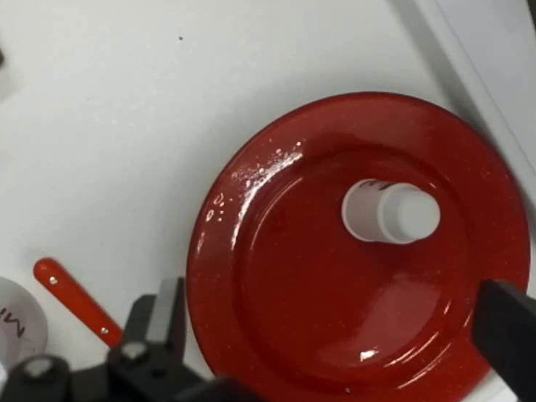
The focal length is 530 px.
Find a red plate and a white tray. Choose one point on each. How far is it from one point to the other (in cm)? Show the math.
Red plate: pixel (331, 313), depth ≈ 40.6 cm
White tray: pixel (160, 62), depth ≈ 35.9 cm
Difference in the image plane ≈ 21.6 cm
Depth difference = 40.6 - 35.9 = 4.7 cm
Distance = sqrt(difference in the image plane^2 + depth difference^2) = sqrt(21.6^2 + 4.7^2) = 22.1 cm
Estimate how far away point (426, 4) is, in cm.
35.2
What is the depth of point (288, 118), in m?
0.352
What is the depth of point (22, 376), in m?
0.104
